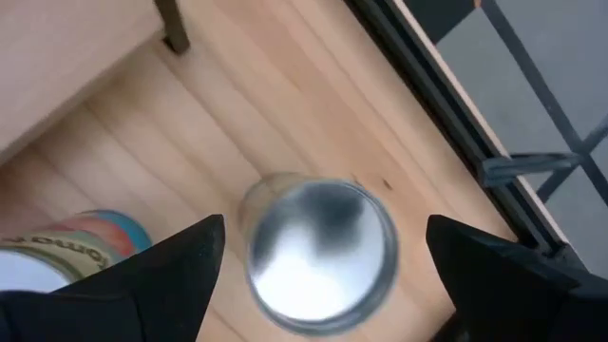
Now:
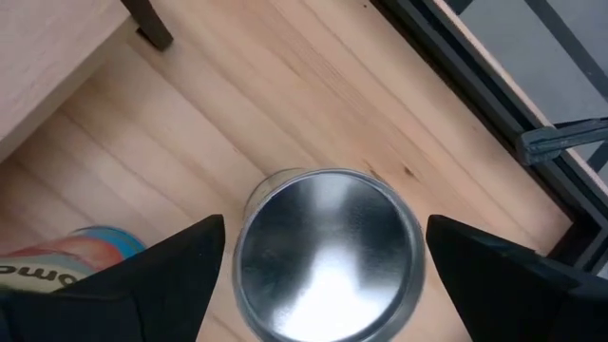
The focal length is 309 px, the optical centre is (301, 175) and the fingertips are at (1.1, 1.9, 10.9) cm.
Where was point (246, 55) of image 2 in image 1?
[253, 65]
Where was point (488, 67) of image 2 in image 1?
[460, 100]
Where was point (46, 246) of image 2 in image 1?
[66, 224]
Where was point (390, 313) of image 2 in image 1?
[370, 299]
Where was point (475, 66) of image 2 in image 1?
[449, 98]
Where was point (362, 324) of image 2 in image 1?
[345, 303]
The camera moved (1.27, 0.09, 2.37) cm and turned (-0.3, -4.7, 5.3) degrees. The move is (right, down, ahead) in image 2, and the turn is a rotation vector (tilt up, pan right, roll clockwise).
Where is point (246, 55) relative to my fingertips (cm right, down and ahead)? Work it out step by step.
Same point in image 1: (253, 65)
Lens distortion: small
Corrected for the turn = (253, 65) rotated by (0.3, 4.7, -5.3) degrees = (269, 68)
Disparity in x = 269 − 246 = 23 px
Pixels from centre = 269 − 301 = -32 px
Depth = (focal length × move right − pixels from centre × move ahead) ÷ disparity = (309 × 1.27 − (-32) × 2.37) ÷ 23 = (392.43 − (-75.84)) ÷ 23 = 468.27 ÷ 23 = 20.4 cm
Right of the camera = (x − centre x) × depth ÷ focal length = (246 − 301) × 20.4 ÷ 309 = -3.6 cm
Down from the camera = (y − centre y) × depth ÷ focal length = (55 − 175) × 20.4 ÷ 309 = -7.9 cm
From the fingertips = (right, down, depth) − fingertips = (-3.6, -7.9, 20.4) − (1.1, 1.9, 10.9) = (-4.7, -9.8, 9.5) cm
Would closing now pinch that exact spot? no
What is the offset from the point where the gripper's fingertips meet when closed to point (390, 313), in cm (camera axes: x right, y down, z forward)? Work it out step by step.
Same point in image 1: (370, 299)
Lens distortion: small
Corrected for the turn = (370, 299) rotated by (0.3, 4.7, -5.3) degrees = (408, 292)
Disparity in y = 292 − 313 = -21 px
Pixels from centre = 292 − 175 = 117 px
Depth = (focal length × move down − pixels from centre × move ahead) ÷ disparity = (309 × 0.09 − 117 × 2.37) ÷ (-21) = (27.81 − 277.29) ÷ (-21) = -249.48 ÷ (-21) = 11.9 cm
Right of the camera = (x − centre x) × depth ÷ focal length = (390 − 301) × 11.9 ÷ 309 = 3.4 cm
Down from the camera = (y − centre y) × depth ÷ focal length = (313 − 175) × 11.9 ÷ 309 = 5.3 cm
From the fingertips = (right, down, depth) − fingertips = (3.4, 5.3, 11.9) − (1.1, 1.9, 10.9) = (2.3, 3.4, 1.0) cm
Would closing now pinch that exact spot? no
